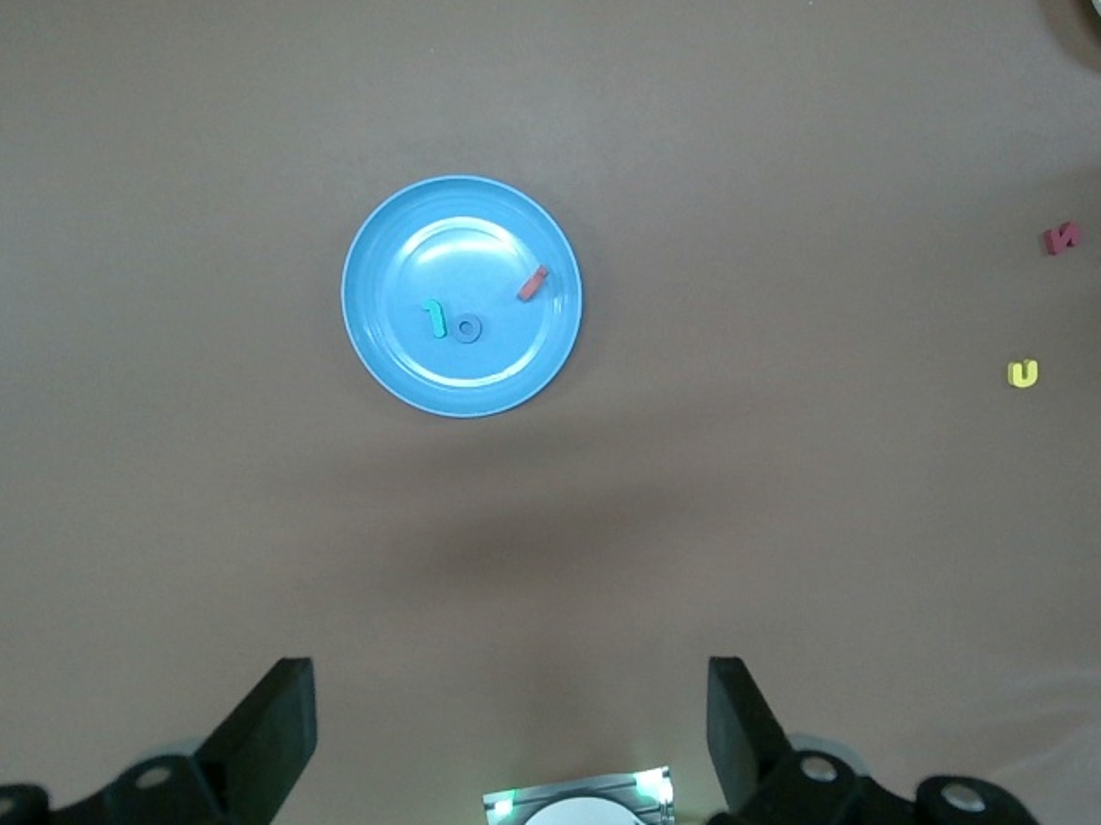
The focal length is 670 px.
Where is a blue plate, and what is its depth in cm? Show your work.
Pixel: (444, 325)
Endpoints: (343, 297), (582, 297)
Apparent size = 582 - 343 = 239 px
True size ≈ 19.6 cm
Depth = focal length × true size / apparent size = 670 × 19.6 / 239 = 54.9 cm
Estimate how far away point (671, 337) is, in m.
0.59
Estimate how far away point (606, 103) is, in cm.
54.6
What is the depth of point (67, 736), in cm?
63.7
